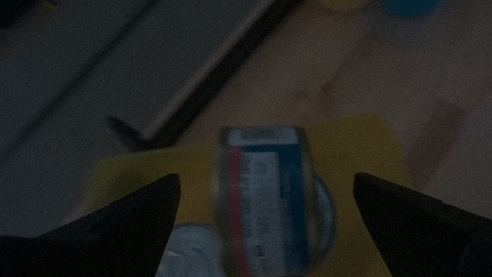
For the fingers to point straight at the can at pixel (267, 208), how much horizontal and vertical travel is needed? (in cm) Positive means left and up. 0.3, -0.2
